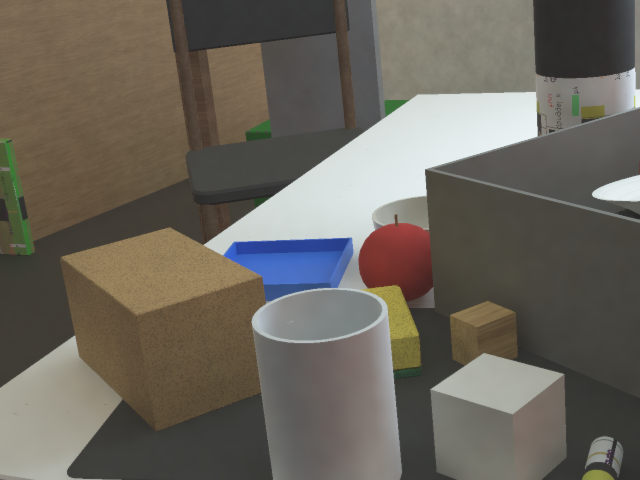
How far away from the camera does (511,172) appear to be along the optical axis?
825 millimetres

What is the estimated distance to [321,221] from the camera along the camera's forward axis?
3.536 feet

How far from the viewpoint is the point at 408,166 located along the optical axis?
1.253 m

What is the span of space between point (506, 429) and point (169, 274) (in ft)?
0.910

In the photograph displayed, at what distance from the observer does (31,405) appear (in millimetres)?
734

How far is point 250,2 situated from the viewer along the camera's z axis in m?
2.340

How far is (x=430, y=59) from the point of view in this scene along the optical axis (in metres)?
3.994

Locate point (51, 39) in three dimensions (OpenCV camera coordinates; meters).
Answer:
(-0.905, -0.676, 3.393)

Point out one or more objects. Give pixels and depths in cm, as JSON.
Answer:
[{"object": "block", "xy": [499, 421], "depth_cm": 54.8}]

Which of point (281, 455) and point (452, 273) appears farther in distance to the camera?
point (452, 273)

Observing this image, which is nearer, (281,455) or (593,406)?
(281,455)

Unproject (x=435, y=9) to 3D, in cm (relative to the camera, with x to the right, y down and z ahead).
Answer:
(44.9, -89.6, 391.0)

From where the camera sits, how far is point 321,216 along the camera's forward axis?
3.591ft

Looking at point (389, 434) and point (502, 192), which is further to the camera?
point (502, 192)

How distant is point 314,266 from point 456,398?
0.389m

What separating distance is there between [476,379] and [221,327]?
188 mm

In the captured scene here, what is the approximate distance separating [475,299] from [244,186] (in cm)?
133.4

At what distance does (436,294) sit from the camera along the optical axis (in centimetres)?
80.9
